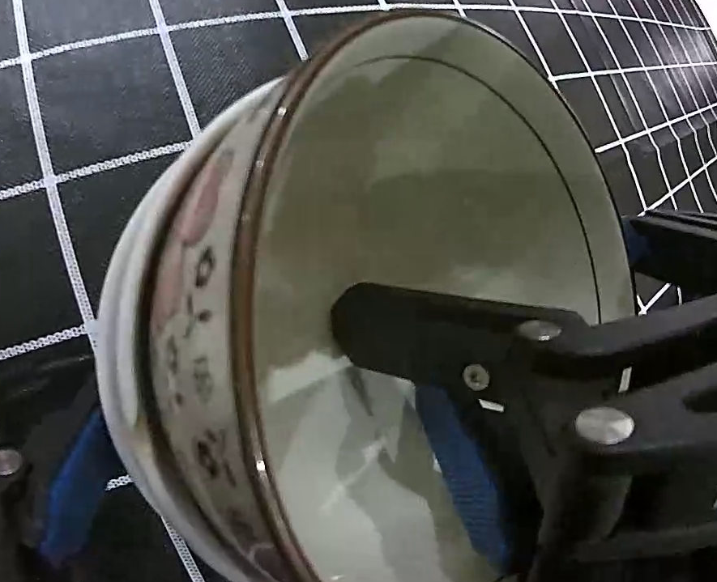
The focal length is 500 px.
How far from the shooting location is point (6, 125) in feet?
0.34

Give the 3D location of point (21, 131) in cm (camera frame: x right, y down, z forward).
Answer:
(-8.9, -4.1, 10.5)

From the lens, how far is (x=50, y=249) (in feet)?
0.35

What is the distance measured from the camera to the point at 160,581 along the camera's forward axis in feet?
0.36

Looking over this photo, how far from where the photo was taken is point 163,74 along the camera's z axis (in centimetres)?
12.6

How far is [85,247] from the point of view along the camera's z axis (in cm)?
11.1

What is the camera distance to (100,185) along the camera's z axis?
0.376 feet

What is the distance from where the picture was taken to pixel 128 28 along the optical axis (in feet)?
0.40

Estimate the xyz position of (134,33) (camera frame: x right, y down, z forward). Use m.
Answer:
(-0.066, -0.077, 0.123)

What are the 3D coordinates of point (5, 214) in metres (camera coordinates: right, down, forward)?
(-0.089, -0.017, 0.101)

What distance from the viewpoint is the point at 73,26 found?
113mm

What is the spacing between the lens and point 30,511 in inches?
2.52
